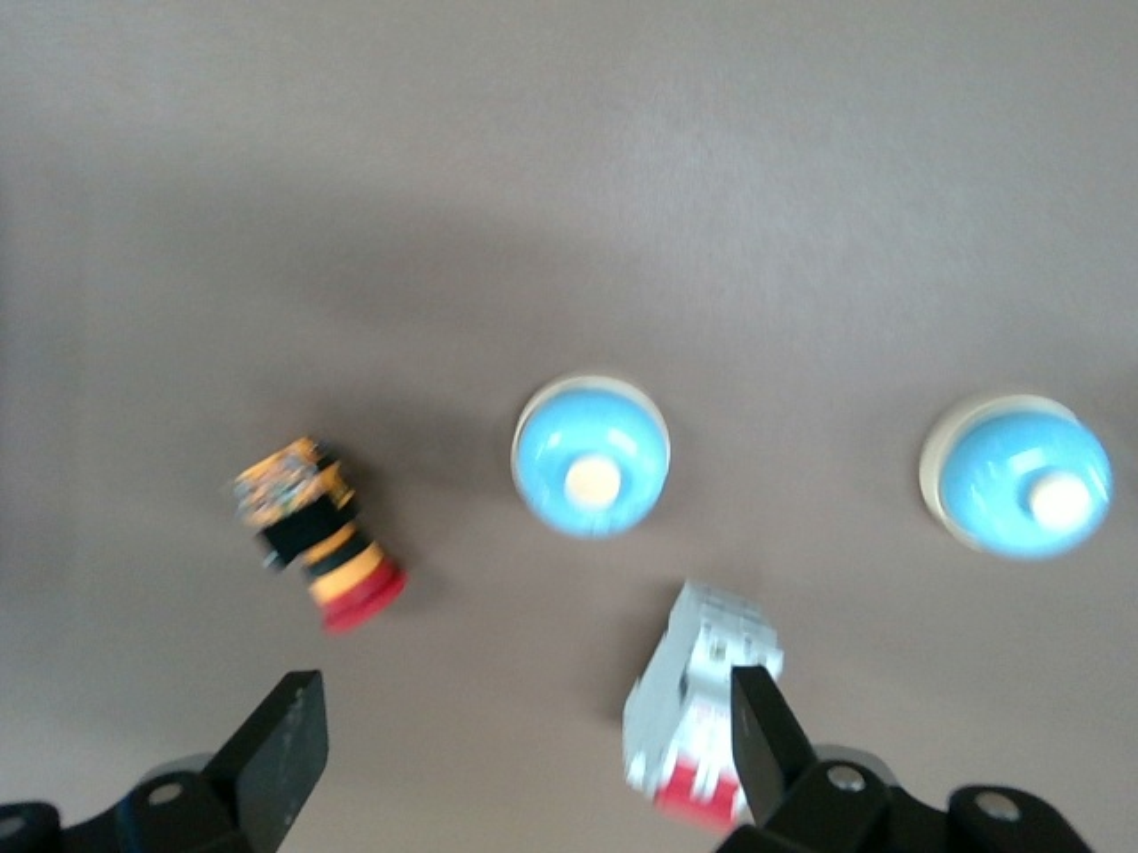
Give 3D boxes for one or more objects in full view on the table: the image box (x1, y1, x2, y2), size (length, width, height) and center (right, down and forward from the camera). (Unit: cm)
blue round button: [512, 377, 670, 538], [5.8, 5.5, 4.1], [0.9, 1.1, 27.0] cm
blue round button: [934, 396, 1111, 560], [6.0, 5.1, 4.2], [17.4, 1.9, 26.6] cm
orange and black toy: [235, 437, 405, 633], [7.4, 3.7, 3.5], [-10.0, 4.2, 28.5] cm

